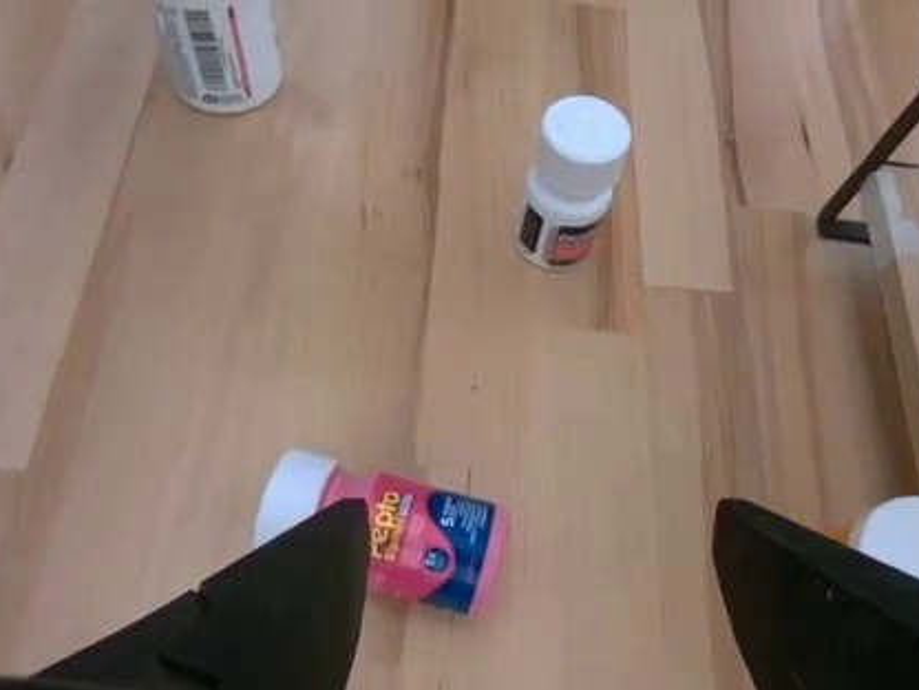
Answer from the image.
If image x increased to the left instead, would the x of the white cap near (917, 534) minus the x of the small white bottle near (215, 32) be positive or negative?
Negative.
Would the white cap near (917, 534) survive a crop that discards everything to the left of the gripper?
Yes.
